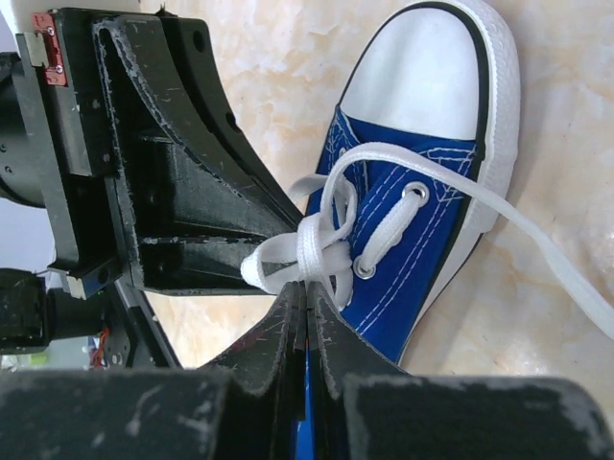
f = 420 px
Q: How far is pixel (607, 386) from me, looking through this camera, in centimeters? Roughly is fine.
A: Approximately 14 centimeters.
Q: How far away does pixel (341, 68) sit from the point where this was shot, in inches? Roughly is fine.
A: Approximately 10 inches.
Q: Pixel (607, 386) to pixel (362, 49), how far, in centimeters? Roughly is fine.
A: Approximately 19 centimeters.
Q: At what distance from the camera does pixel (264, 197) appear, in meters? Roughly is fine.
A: Approximately 0.16 meters.
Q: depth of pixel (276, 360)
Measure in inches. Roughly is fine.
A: Approximately 3 inches.
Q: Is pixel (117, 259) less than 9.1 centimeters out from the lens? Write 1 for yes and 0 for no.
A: 0
